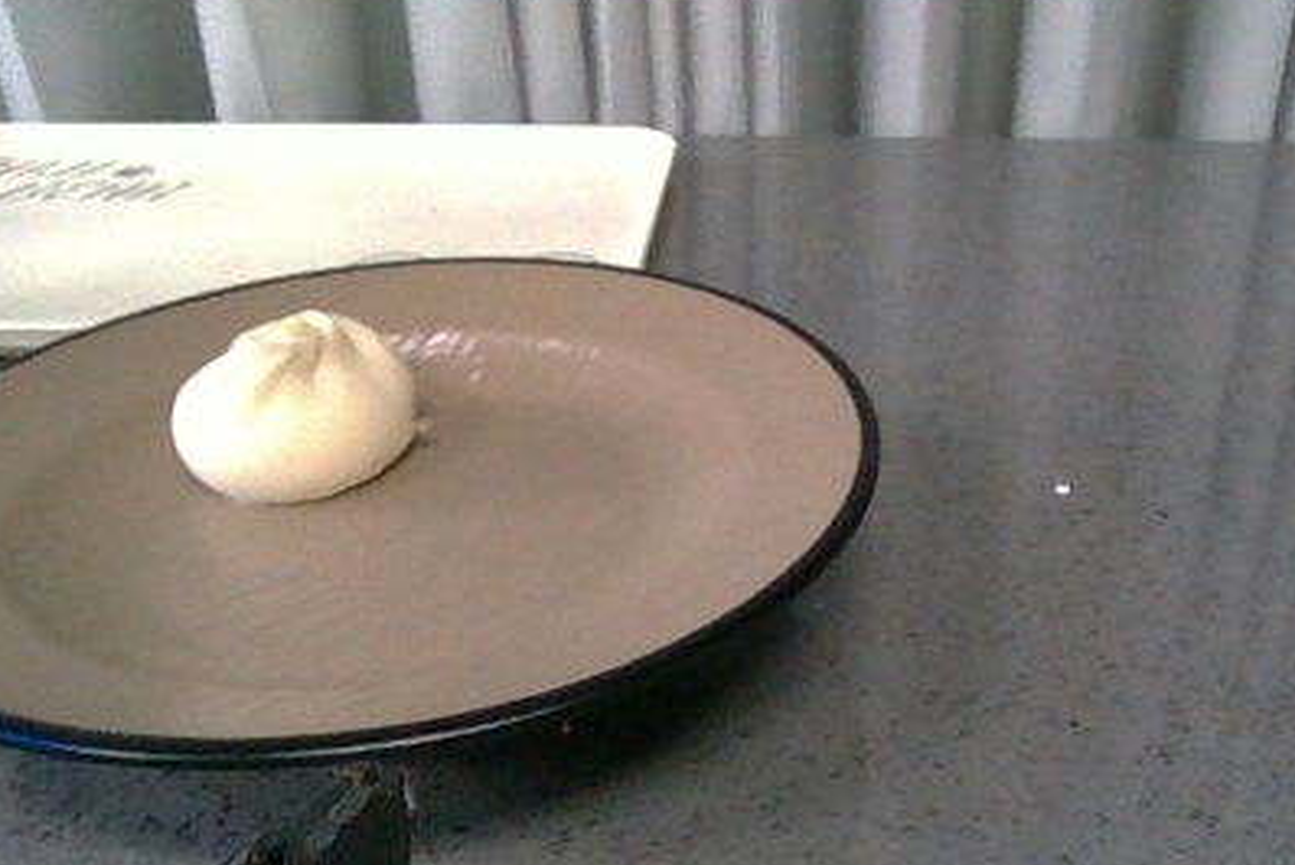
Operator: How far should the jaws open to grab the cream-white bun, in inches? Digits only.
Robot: 2.2
